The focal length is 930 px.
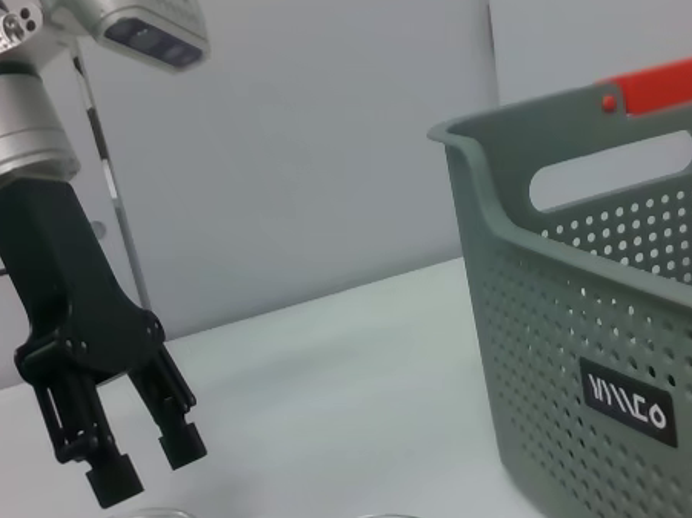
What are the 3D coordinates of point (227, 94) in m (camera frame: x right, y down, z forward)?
(-0.104, -0.145, 0.827)

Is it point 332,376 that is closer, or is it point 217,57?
point 332,376

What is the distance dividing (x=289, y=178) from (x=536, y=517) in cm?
46.6

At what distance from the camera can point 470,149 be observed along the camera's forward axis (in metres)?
0.42

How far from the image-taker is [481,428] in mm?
574

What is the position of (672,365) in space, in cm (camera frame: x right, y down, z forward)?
(11.2, 3.7, 31.8)

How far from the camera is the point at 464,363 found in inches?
26.31

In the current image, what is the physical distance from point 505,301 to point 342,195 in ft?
1.51

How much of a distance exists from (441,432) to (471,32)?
1.458 ft

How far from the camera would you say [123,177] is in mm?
819

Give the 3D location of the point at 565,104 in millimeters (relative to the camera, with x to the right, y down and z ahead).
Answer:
(121, -85, 515)

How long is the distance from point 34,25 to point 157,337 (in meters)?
0.16

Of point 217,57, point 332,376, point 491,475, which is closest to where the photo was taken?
point 491,475

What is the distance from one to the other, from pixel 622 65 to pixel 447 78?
17.9 cm

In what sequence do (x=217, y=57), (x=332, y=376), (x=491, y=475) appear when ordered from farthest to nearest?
(x=217, y=57), (x=332, y=376), (x=491, y=475)

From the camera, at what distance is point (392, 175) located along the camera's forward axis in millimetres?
892

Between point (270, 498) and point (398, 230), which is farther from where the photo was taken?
point (398, 230)

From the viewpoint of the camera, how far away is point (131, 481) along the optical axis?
0.44 meters

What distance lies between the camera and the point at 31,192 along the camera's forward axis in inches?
17.75

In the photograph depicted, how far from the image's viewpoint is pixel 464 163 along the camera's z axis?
0.42 m

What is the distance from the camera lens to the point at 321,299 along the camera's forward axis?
86.8 cm

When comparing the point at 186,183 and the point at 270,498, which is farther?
the point at 186,183

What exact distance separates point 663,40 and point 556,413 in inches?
17.43
